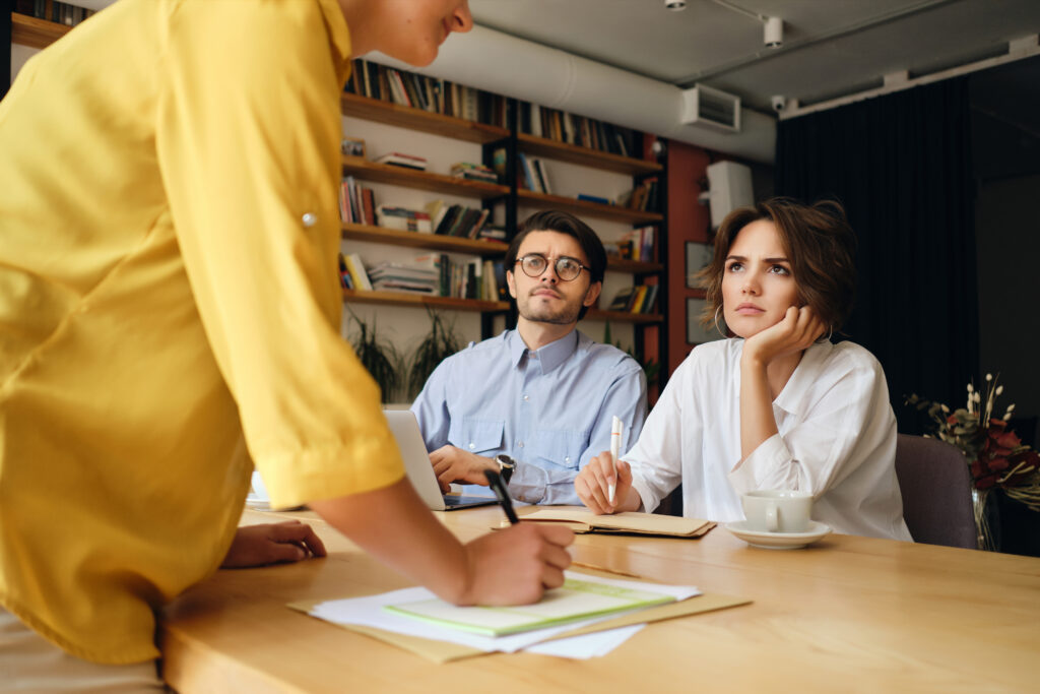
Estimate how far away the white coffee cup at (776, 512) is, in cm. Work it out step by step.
Endpoints: (742, 509), (811, 513)
Real span ~ 9.4 cm
Span in pixels = sqrt((811 - 742)**2 + (513 - 509)**2) = 69 px
Focal length ~ 1010 px
Distance = focal length * real span / span in pixels = 1010 * 9.4 / 69 = 137.6 cm
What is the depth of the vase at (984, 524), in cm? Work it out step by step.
Endpoints: (984, 491), (989, 550)
Real span ~ 16.5 cm
Span in pixels = sqrt((989 - 984)**2 + (550 - 491)**2) = 59 px
Distance = focal length * real span / span in pixels = 1010 * 16.5 / 59 = 282.5 cm
